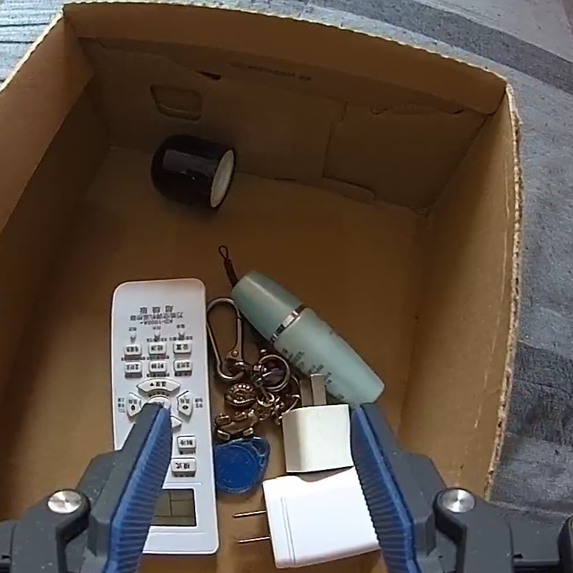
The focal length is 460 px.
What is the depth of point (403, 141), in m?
0.212
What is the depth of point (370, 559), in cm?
18.8
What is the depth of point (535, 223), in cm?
25.8
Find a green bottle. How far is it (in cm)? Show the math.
Position in the image: (309, 347)
Endpoints: (288, 359), (324, 321)
Size in the image = sqrt((324 - 288)^2 + (359 - 321)^2) = 52 px
Actual size ≈ 2.5 cm
Distance from the camera = focal length * actual size / size in the image = 460 * 2.5 / 52 = 22.1 cm
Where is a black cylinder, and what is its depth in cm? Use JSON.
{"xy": [191, 170], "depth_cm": 23.3}
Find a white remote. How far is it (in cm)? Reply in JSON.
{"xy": [162, 391], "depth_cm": 20.3}
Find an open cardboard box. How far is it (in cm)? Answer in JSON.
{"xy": [287, 23], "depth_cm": 16.7}
